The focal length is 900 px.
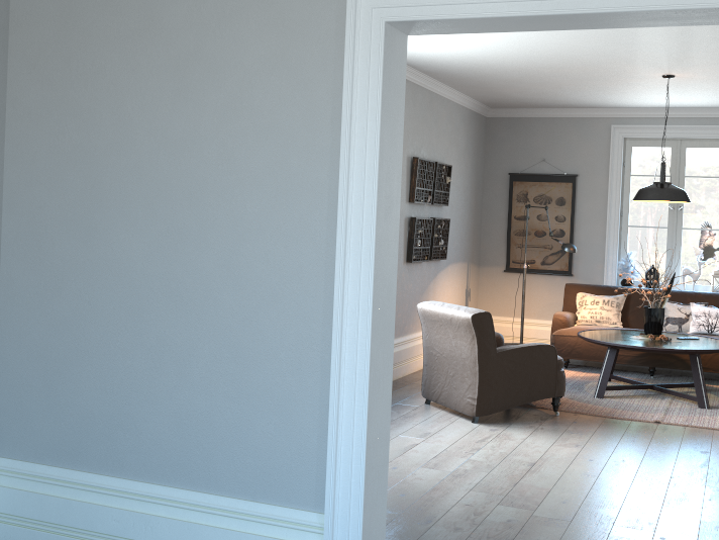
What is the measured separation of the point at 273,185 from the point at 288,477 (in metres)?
1.05

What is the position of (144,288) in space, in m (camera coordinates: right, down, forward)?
(-0.82, 0.07, 3.46)

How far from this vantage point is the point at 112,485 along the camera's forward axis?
139 inches

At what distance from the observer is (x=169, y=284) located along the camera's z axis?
342 cm

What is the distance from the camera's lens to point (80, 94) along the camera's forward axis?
11.7 feet

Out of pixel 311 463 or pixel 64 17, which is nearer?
pixel 311 463

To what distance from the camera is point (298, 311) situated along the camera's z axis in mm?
3204

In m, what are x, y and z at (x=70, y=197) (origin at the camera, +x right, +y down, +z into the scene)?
(-1.14, -0.29, 3.59)

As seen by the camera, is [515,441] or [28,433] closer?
[28,433]

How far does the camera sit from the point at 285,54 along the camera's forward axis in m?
3.19

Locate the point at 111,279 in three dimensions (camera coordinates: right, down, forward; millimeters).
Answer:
(-960, 36, 3523)

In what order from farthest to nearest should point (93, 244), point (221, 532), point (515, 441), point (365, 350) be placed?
point (515, 441) → point (93, 244) → point (221, 532) → point (365, 350)

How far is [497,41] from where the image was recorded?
6471mm

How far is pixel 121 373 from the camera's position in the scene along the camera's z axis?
11.5 ft

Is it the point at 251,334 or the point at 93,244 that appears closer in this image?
the point at 251,334

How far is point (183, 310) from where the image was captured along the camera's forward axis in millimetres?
3396

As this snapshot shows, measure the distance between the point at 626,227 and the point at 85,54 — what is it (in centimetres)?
738

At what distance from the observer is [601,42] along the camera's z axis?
631 centimetres

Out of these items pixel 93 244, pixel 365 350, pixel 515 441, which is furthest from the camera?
pixel 515 441

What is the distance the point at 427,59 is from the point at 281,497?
4852 mm

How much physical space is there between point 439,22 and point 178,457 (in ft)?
6.10

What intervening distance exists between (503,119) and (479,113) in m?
0.37

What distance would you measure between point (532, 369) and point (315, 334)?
3590 mm
